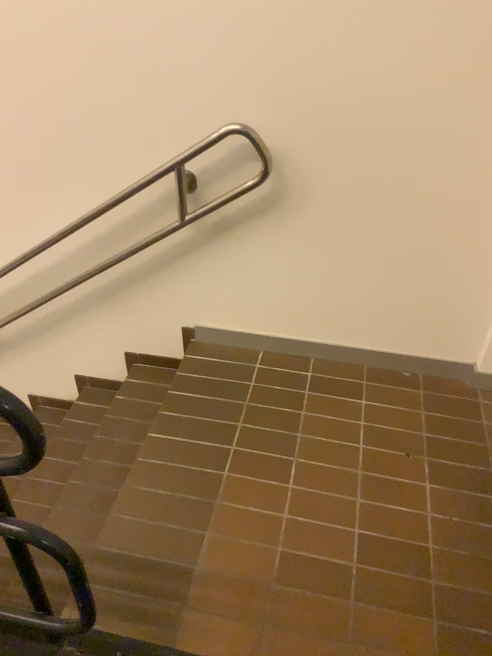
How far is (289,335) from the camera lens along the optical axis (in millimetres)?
2139

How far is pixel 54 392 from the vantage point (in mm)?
2650

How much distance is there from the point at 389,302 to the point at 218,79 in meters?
0.95

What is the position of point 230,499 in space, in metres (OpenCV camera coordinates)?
(-0.04, 0.54, 1.63)

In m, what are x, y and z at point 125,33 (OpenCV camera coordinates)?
(-0.35, -0.85, 1.60)

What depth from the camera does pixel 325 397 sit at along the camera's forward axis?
6.52 ft

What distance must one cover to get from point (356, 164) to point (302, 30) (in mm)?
409

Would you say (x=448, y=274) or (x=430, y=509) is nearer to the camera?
(x=430, y=509)

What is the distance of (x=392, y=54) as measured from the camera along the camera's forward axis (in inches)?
58.0

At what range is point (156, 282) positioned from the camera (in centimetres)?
213

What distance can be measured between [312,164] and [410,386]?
0.91m

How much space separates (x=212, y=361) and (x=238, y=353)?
0.11 metres

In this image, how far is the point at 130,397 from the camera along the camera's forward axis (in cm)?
228

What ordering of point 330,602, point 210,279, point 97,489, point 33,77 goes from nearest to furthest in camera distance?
point 330,602 < point 33,77 < point 97,489 < point 210,279

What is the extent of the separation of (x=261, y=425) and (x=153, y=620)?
0.71m

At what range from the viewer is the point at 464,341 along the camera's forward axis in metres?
1.99

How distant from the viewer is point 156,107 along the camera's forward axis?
1.71 metres

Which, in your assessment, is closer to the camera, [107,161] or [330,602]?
[330,602]

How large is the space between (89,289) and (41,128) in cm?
65

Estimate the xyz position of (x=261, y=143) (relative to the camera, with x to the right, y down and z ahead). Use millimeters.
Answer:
(52, -557, 1702)

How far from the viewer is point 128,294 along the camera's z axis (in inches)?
86.6

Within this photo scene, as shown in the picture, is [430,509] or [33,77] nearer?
[430,509]

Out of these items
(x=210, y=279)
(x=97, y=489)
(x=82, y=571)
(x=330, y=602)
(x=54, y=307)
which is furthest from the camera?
(x=54, y=307)
